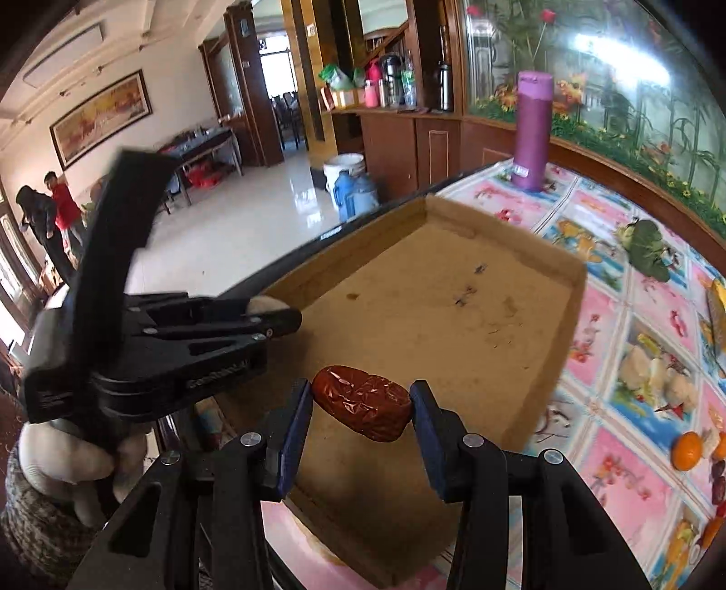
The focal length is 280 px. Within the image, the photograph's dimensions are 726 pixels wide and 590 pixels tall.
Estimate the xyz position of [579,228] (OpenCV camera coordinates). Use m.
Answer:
(0.323, -0.124, 0.300)

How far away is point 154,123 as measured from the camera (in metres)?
2.67

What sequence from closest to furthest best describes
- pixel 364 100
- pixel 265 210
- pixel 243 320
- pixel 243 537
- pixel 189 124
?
pixel 243 537 < pixel 243 320 < pixel 364 100 < pixel 265 210 < pixel 189 124

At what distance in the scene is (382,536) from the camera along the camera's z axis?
11.9 cm

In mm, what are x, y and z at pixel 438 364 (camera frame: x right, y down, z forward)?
(57, 37, 192)

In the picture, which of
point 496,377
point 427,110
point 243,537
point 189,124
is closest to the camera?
point 243,537

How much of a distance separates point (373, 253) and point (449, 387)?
16.4cm

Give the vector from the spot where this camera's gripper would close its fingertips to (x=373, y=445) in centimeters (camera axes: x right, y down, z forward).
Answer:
(0.8, 4.5, 3.0)

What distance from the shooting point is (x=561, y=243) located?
0.28 metres

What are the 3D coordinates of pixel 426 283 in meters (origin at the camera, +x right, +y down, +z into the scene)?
(0.062, -0.027, 0.250)

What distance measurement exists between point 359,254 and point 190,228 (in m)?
2.70

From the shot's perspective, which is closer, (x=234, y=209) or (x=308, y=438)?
(x=308, y=438)

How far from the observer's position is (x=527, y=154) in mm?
346

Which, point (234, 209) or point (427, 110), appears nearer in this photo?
point (427, 110)

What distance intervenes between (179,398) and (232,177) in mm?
3964

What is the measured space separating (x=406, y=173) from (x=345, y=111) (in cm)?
59.6

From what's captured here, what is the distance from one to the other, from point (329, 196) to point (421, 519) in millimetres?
2344

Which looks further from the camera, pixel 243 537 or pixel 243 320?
pixel 243 320

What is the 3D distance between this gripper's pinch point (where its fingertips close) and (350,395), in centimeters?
2.6

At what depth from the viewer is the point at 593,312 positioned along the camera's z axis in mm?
204

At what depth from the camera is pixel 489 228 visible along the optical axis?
0.28 meters

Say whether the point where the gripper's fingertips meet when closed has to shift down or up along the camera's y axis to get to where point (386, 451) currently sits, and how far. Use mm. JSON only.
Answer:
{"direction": "down", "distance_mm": 48}

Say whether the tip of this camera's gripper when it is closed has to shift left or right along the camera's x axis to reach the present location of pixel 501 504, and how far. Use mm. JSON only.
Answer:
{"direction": "right", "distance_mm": 33}

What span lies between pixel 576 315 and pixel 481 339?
81mm

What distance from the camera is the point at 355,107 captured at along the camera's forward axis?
1.45m

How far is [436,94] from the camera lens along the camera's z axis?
1159 mm

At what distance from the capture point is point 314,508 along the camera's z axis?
0.13 metres
